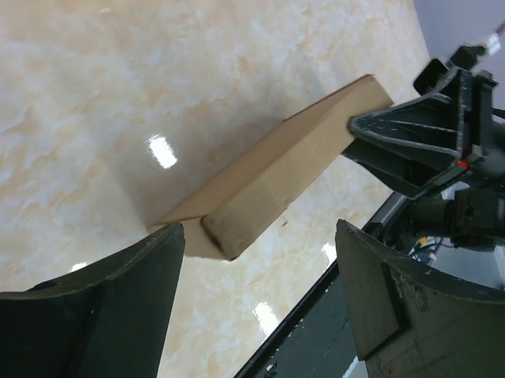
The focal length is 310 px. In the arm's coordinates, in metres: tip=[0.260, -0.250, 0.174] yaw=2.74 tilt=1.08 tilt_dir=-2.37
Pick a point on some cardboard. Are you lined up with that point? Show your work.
Cardboard: pixel (239, 202)
Spot straight below the gripper: (227, 227)
Gap right in the image ≈ 0.008 m
Gap up in the image ≈ 0.014 m
Image right, in the arm's axes = (cos(yaw), sin(yaw)) = (cos(2.74), sin(2.74)) = (-0.920, 0.391)
Image up, in the arm's axes = (-sin(yaw), cos(yaw)) = (-0.391, -0.920)
Move = gap right × image right + gap up × image up = 0.008 × (-0.920, 0.391) + 0.014 × (-0.391, -0.920) = (-0.013, -0.010) m
Target = tip + move = (0.260, -0.250) + (-0.013, -0.010) = (0.247, -0.260) m
Distance to move = √((-0.013)² + (-0.010)²) = 0.016 m
Lined up (within 0.02 m)? 0.016 < 0.02, so yes
